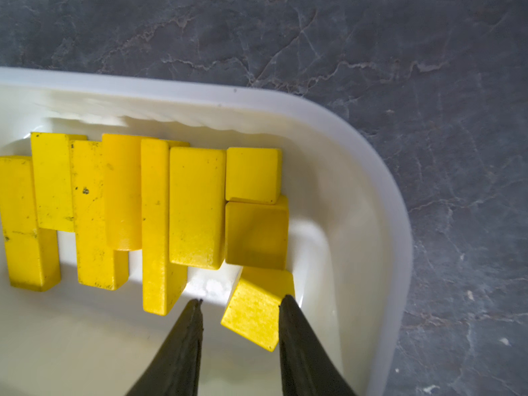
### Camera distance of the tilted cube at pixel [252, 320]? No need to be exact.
It's about 4 inches away.

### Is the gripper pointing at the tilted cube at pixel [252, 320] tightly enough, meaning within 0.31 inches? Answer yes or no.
no

